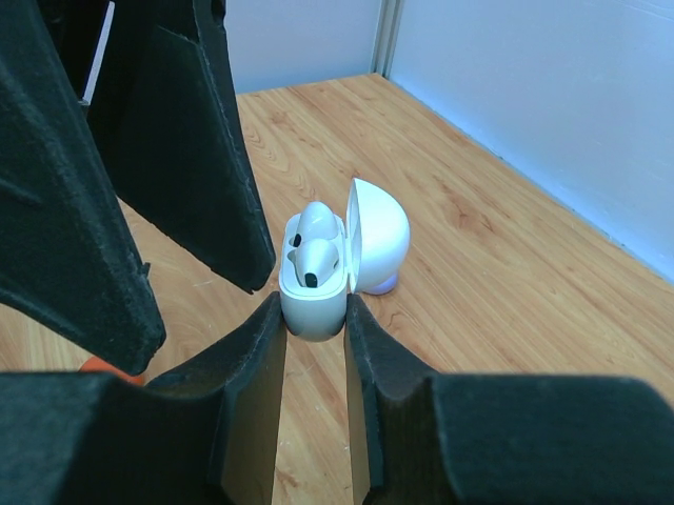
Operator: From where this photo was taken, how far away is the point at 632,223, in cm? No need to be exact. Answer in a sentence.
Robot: The depth of the point at 632,223 is 54 centimeters.
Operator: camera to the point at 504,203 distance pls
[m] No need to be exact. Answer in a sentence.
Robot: The depth of the point at 504,203 is 0.57 meters.
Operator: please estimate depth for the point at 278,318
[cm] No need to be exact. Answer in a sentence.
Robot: The point at 278,318 has a depth from the camera of 12 centimeters.
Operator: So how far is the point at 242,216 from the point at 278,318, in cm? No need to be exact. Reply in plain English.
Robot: Straight-line distance, the point at 242,216 to the point at 278,318: 3 centimeters.
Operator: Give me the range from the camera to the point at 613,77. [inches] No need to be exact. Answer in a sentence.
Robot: From the lens, the point at 613,77 is about 20 inches away.
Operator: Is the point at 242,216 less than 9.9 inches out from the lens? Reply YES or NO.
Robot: YES.
